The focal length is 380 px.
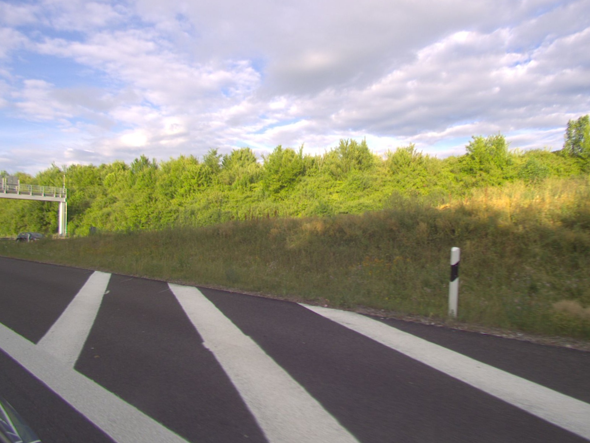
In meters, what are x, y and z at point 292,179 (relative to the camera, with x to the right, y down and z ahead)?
(-0.34, -5.78, 53.09)

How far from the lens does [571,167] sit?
42.4 meters

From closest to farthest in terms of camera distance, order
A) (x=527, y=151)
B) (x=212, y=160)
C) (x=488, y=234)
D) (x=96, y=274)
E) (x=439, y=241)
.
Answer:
(x=488, y=234), (x=439, y=241), (x=96, y=274), (x=527, y=151), (x=212, y=160)

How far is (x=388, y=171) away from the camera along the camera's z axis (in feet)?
165

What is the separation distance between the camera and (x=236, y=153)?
218 feet

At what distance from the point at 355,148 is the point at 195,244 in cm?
4131

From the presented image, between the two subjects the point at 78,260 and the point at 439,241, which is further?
the point at 78,260

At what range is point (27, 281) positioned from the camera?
10.3 metres

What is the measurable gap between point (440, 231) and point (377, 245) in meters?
1.61

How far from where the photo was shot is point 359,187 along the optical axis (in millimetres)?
48284

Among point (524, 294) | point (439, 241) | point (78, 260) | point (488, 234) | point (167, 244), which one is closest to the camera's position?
point (524, 294)

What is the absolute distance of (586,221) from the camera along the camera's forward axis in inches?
305

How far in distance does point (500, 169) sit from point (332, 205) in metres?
21.7

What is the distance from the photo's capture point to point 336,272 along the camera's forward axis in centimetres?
868

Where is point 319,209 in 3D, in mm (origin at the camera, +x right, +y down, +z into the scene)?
(2873, -1318, 43384)

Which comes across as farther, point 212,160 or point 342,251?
point 212,160

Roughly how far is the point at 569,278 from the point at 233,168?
57.2 m

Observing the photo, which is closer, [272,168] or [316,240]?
[316,240]

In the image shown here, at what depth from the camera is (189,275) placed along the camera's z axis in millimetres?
10623

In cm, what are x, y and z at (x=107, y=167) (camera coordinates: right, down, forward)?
(-3902, -1088, 7929)

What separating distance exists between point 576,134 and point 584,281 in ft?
162

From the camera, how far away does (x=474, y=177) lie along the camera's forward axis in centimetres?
4761

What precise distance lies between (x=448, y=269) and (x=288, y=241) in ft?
18.2
